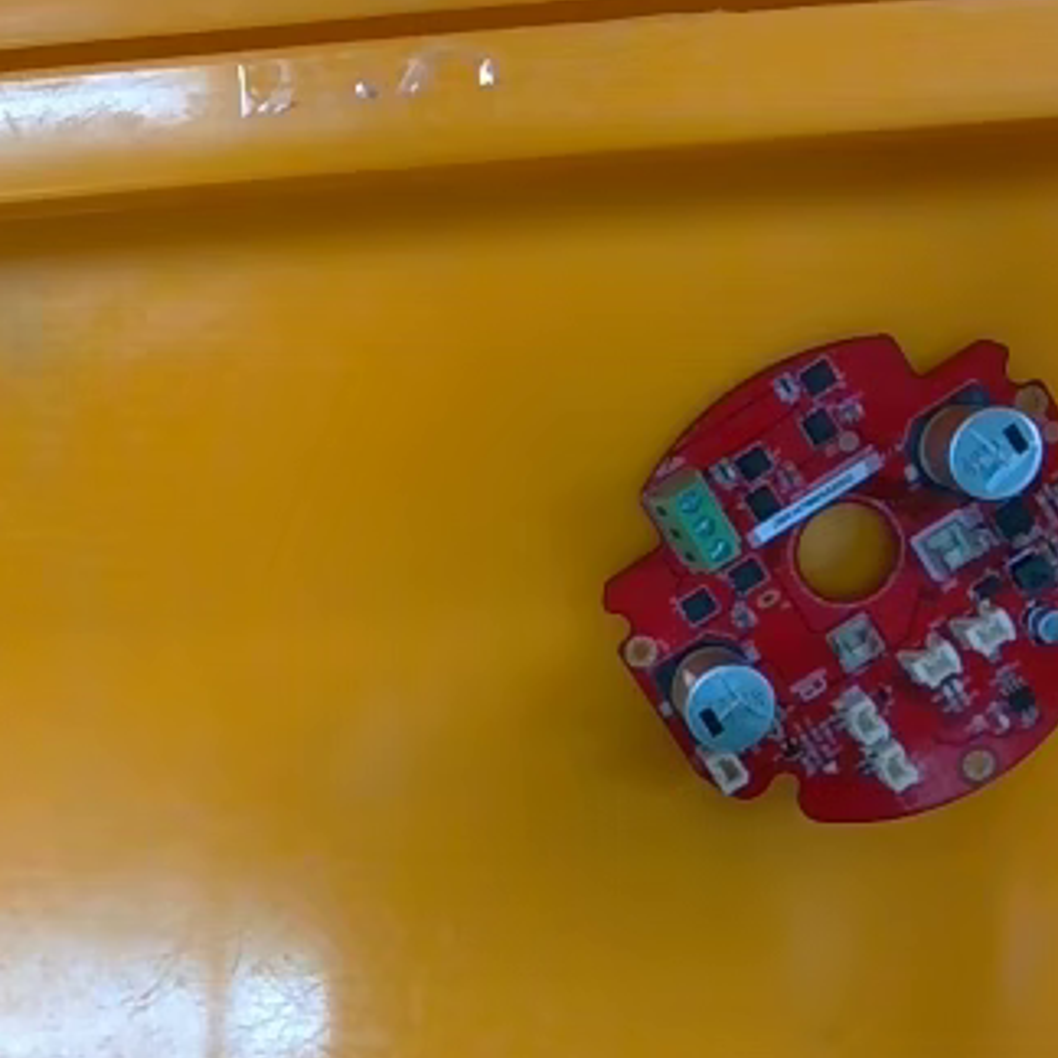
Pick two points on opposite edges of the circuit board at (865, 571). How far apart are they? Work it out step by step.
Real size ≈ 9.1 cm
Edge pixels: (738, 386), (1005, 773)
Apparent size = √((1005 - 738)² + (773 - 386)²) = 470 px
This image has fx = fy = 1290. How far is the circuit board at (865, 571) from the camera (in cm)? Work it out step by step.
Depth = focal length × real size / apparent size = 1290 × 9.1 / 470 = 25.0 cm
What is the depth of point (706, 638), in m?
0.241
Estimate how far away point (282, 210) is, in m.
0.222
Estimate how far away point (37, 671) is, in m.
0.246
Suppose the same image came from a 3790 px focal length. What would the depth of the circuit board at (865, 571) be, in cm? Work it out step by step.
Depth = focal length × real size / apparent size = 3790 × 9.1 / 470 = 73.4 cm
